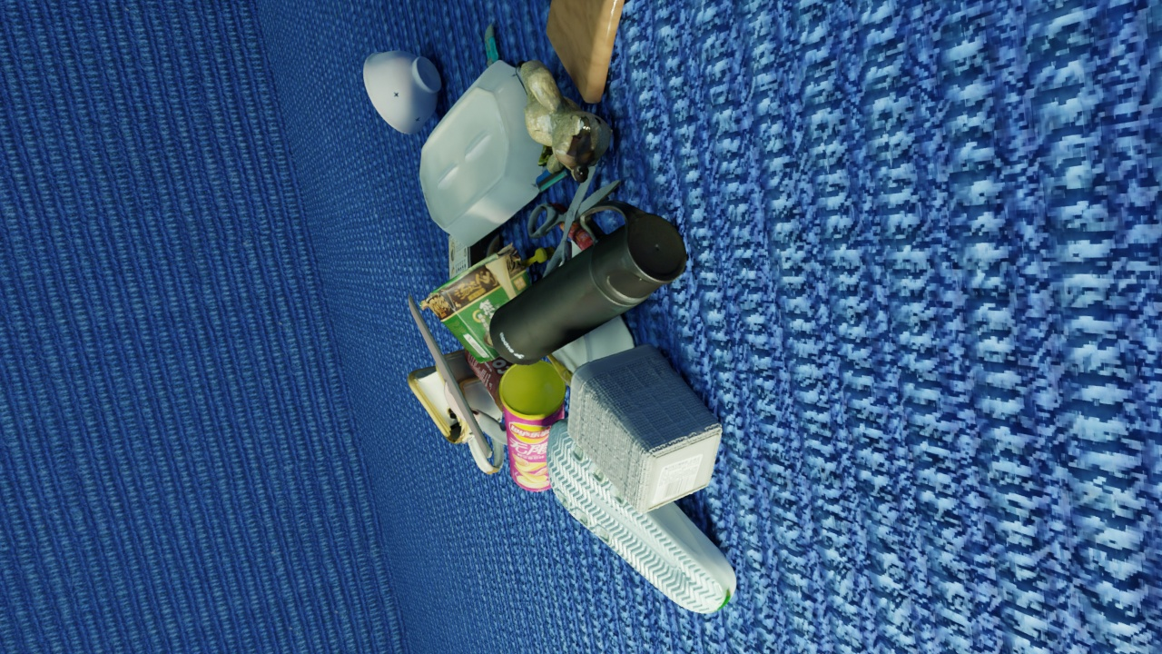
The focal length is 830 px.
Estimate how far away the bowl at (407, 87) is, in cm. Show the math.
Edge pixels: (402, 50), (402, 133)
Actual size across the view ≈ 11.2 cm
Apparent size = 133 − 50 = 83 px
Distance from the camera = focal length × actual size ÷ apparent size = 830 × 11.2 ÷ 83 = 112.0 cm
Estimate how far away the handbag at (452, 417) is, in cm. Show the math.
Edge pixels: (429, 365), (497, 472)
Actual size across the view ≈ 17.8 cm
Apparent size = √((497 − 429)² + (472 − 365)²) = 127 px
Distance from the camera = focal length × actual size ÷ apparent size = 830 × 17.8 ÷ 127 = 116.3 cm
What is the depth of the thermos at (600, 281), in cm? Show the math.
Edge pixels: (491, 344), (668, 220)
Actual size across the view ≈ 19.6 cm
Apparent size = √((668 − 491)² + (344 − 220)²) = 216 px
Distance from the camera = focal length × actual size ÷ apparent size = 830 × 19.6 ÷ 216 = 75.3 cm
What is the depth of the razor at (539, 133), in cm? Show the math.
Edge pixels: (534, 59), (555, 182)
Actual size across the view ≈ 12.7 cm
Apparent size = √((555 − 534)² + (182 − 59)²) = 125 px
Distance from the camera = focal length × actual size ÷ apparent size = 830 × 12.7 ÷ 125 = 84.3 cm
